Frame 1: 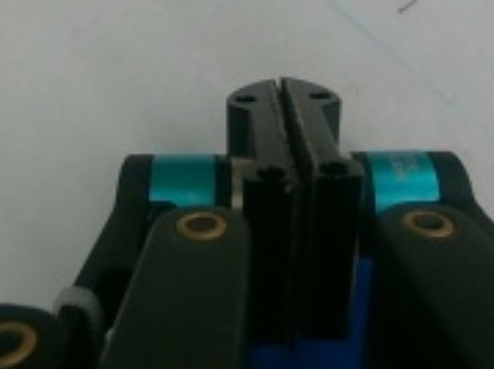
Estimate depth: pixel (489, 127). 12.2 cm
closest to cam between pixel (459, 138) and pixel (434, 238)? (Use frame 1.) Pixel (434, 238)
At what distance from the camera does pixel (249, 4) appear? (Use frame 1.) 13.1 cm
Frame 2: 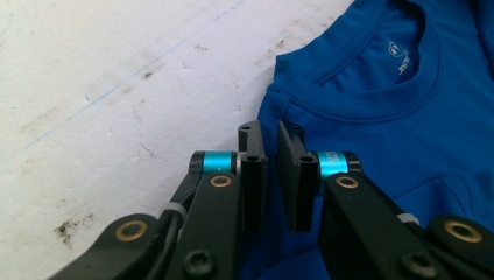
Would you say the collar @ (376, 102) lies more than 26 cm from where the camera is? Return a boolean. False
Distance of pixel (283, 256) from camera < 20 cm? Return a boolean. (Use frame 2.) True
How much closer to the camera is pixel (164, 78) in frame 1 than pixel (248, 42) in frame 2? 2.2 cm
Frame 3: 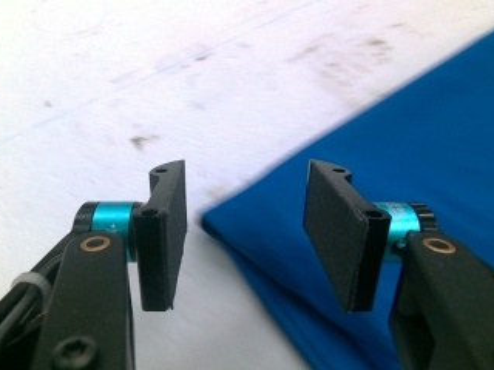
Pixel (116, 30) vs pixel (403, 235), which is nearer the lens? Pixel (403, 235)
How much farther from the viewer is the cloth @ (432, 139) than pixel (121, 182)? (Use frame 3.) 4.0 cm
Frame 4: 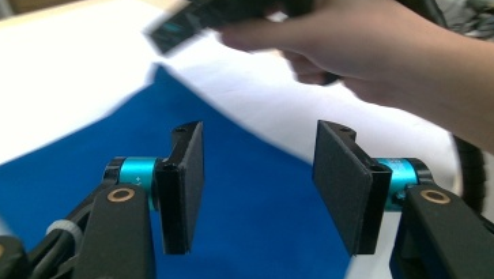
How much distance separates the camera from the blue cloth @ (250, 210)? 20.6 cm
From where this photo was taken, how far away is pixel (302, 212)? 21.0 cm
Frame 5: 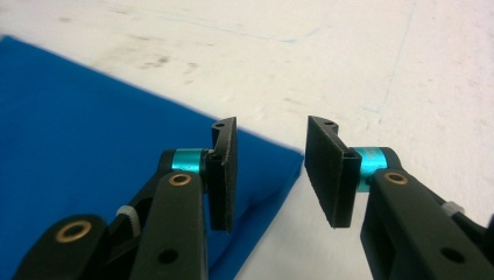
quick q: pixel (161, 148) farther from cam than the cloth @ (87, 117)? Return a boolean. False
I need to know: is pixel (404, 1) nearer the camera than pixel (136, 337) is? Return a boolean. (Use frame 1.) False
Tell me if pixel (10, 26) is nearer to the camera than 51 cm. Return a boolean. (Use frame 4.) True
